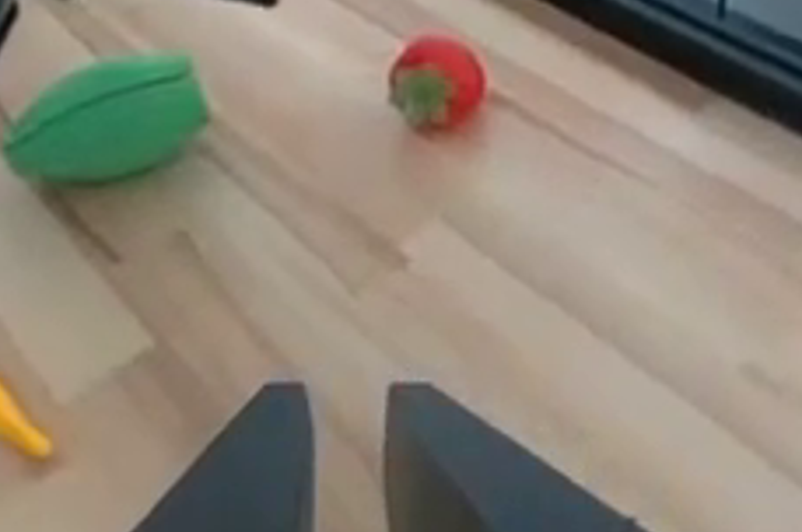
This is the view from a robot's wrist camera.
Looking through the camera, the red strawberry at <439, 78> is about 46.6 cm away.
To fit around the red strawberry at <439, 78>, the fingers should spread 3.8 cm.
